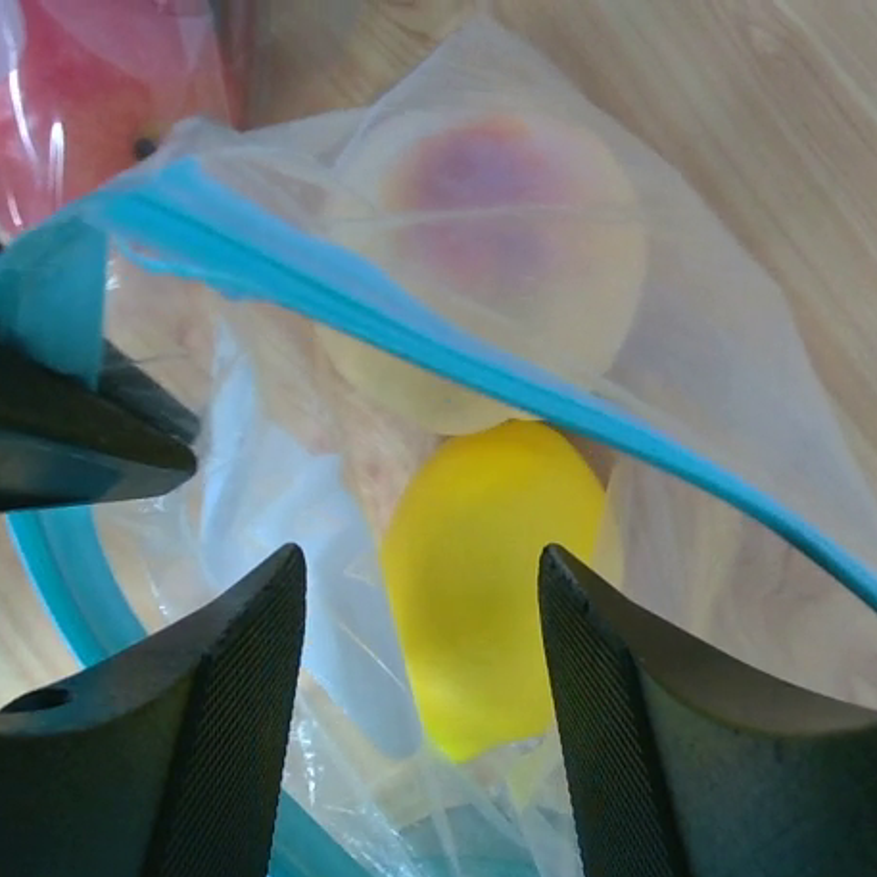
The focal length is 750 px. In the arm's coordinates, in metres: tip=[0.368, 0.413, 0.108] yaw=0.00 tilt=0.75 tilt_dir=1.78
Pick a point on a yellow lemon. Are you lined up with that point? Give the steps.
Yellow lemon: pixel (505, 490)
Where the gripper would land if it went straight down: (451, 520)
Error right in the picture ≈ 0.013 m
Error up in the picture ≈ 0.007 m
Picture right, in the arm's axes = (cos(yaw), sin(yaw)) = (cos(0.00), sin(0.00)) = (1.000, 0.000)
Picture up, in the arm's axes = (-sin(yaw), cos(yaw)) = (0.000, 1.000)
Move = error right × picture right + error up × picture up = 0.013 × (1.000, 0.000) + 0.007 × (0.000, 1.000) = (0.013, 0.007) m
Target = tip + move = (0.368, 0.413) + (0.013, 0.007) = (0.381, 0.420) m
Distance to move = √(0.013² + 0.007²) = 0.015 m
Lined up (within 0.02 m)? 0.015 < 0.02, so yes
